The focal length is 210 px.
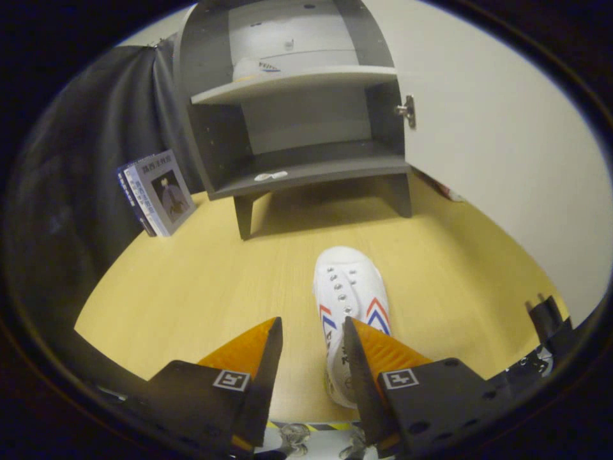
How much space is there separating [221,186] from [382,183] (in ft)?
1.38

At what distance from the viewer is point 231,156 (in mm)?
402

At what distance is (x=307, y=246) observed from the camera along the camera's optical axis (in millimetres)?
367

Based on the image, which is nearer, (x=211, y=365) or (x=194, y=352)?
(x=211, y=365)

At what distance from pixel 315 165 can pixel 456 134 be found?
0.24 meters

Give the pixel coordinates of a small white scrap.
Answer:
(272, 176)

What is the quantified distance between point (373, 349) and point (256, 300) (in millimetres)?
219

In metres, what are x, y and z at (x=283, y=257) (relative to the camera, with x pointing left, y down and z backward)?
(0.039, 0.054, -0.353)

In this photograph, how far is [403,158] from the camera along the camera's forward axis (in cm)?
33.1

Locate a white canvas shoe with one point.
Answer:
(347, 287)

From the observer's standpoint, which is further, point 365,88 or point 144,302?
point 365,88

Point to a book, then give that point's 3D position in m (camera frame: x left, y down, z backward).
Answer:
(159,192), at (0.403, -0.121, -0.461)

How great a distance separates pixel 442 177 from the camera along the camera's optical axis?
0.22 metres

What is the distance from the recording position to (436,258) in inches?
11.15

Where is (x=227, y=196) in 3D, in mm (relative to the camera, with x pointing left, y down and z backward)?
(134, -66, -335)

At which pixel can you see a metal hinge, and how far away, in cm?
[407, 112], 23.9 cm

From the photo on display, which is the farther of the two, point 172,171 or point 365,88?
point 172,171

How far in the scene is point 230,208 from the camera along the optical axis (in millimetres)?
580

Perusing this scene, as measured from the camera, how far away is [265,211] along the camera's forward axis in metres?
0.52

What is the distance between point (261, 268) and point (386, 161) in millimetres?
300

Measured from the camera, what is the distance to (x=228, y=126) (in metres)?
0.38
